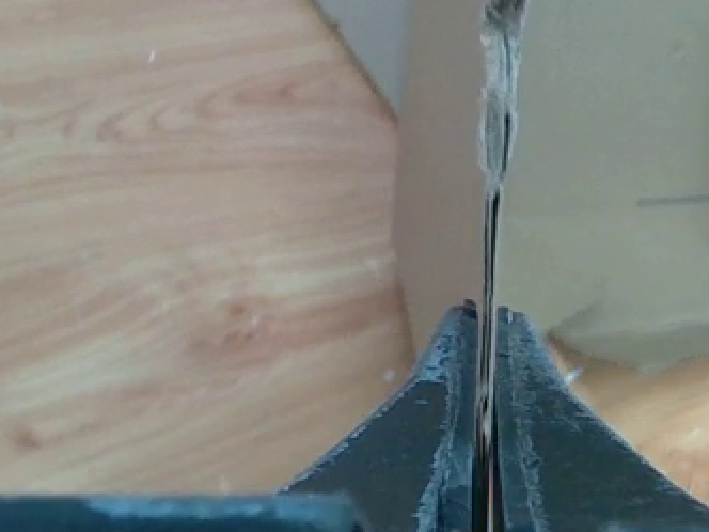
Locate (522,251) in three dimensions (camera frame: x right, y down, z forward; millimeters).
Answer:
(68, -6, 364)

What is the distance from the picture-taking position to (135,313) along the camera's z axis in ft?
1.09

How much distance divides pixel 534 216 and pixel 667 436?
0.10 m

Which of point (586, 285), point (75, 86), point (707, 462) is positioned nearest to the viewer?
point (707, 462)

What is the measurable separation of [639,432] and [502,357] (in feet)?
0.77

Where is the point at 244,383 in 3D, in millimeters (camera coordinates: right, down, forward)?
(-35, 39, 323)

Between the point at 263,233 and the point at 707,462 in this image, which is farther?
the point at 263,233

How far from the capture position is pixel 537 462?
3.40 inches

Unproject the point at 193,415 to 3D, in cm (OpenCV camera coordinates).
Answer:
(-5.0, 4.8, 31.4)

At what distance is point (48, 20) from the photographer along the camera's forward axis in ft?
1.33

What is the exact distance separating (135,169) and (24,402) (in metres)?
0.10

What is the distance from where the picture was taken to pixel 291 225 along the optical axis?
363 mm

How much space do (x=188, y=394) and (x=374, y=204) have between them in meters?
0.11

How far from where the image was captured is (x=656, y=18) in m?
0.35

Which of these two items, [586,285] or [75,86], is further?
[75,86]

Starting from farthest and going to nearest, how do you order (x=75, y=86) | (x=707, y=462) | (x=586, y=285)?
(x=75, y=86), (x=586, y=285), (x=707, y=462)

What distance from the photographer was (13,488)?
0.967 feet

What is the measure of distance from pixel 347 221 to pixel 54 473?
0.449 ft

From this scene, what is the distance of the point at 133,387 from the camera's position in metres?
0.32

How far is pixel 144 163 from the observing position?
369 millimetres

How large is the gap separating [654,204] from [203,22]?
0.21 metres

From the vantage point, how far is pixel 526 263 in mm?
360
